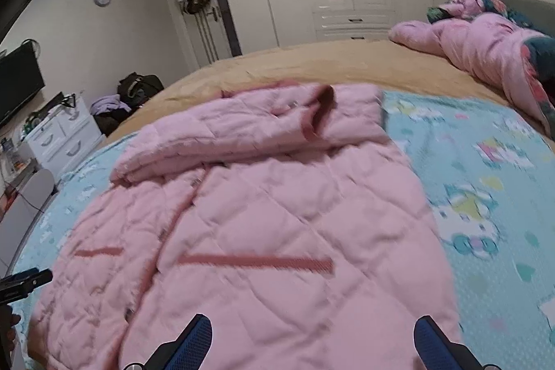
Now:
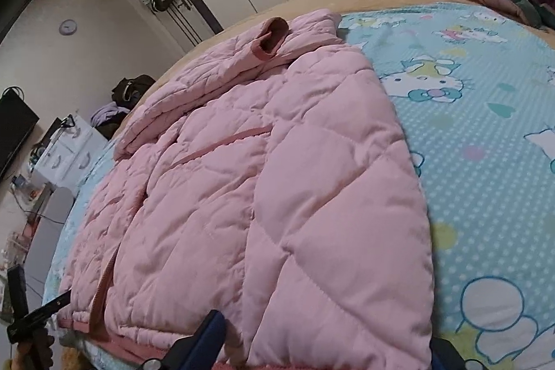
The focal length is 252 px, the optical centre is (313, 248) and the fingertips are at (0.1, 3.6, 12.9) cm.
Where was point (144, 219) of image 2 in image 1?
[168, 321]
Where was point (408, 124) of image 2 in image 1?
[452, 283]
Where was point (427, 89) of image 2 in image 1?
[469, 236]
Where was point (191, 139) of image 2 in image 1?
[220, 222]
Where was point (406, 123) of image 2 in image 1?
[450, 282]
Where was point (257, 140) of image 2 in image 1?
[320, 282]
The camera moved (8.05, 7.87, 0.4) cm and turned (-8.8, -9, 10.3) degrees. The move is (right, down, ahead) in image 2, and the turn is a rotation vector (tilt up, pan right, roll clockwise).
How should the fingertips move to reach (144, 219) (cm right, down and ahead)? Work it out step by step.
Same point in image 1: (168, 321)
Lens distortion: too large to triangulate
Depth ≈ 20.2 cm
Right of the camera ≈ -16.3 cm
Down from the camera ≈ -2.8 cm
From the fingertips = (right, down, depth) - fingertips = (-16.3, -2.8, 20.2) - (0.1, 3.6, 12.9) = (-16.4, -6.4, 7.3) cm
Would the fingertips close on that exact spot? no
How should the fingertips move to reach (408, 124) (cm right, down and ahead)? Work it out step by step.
Same point in image 1: (452, 283)
Lens distortion: too large to triangulate
Depth ≈ 17.6 cm
Right of the camera ≈ 7.8 cm
Down from the camera ≈ -10.1 cm
From the fingertips = (right, down, depth) - fingertips = (7.8, -10.1, 17.6) - (0.1, 3.6, 12.9) = (7.7, -13.7, 4.7) cm
Would the fingertips close on that exact spot? no
